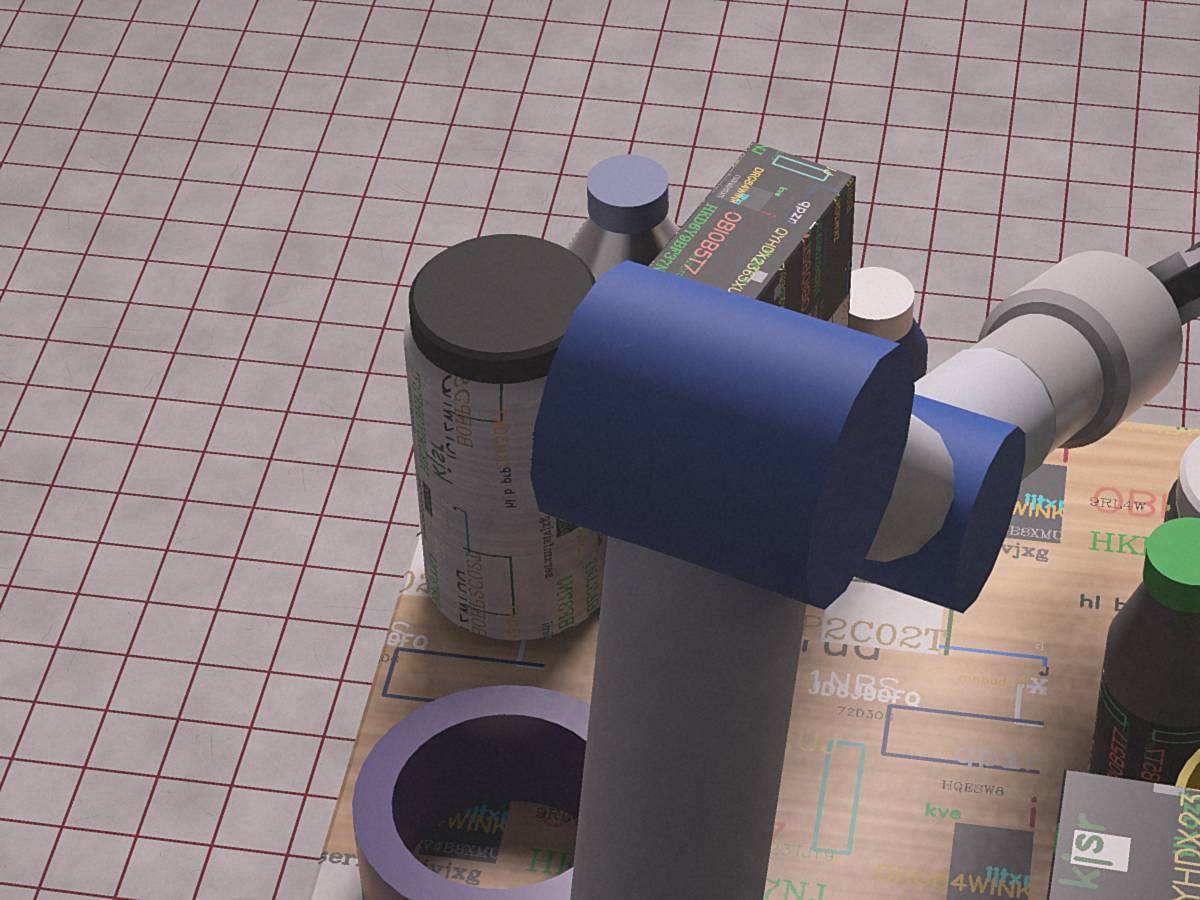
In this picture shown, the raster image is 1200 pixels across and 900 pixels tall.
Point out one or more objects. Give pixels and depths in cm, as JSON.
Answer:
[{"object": "jar", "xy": [484, 433], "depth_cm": 106.6}]

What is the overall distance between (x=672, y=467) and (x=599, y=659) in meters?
0.074

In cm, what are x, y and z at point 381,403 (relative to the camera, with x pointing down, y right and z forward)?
(-3.3, -15.3, 213.1)

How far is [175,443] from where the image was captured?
6.913ft

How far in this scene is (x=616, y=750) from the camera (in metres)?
0.714

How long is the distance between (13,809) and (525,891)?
939 mm

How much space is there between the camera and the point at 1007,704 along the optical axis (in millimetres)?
1121

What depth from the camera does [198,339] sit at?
2183 mm

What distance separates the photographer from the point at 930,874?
106.6 centimetres

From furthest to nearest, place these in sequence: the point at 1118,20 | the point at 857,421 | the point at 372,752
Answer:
the point at 1118,20, the point at 372,752, the point at 857,421

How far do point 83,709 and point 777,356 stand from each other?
4.397 feet

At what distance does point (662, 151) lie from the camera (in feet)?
7.626

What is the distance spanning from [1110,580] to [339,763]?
83.0 centimetres

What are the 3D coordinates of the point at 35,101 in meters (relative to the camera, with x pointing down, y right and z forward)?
(-0.274, -0.444, 2.387)

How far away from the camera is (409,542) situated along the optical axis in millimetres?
2034

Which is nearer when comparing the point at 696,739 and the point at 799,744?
the point at 696,739

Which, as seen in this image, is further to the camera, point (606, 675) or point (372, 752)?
point (372, 752)

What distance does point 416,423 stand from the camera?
1091 mm
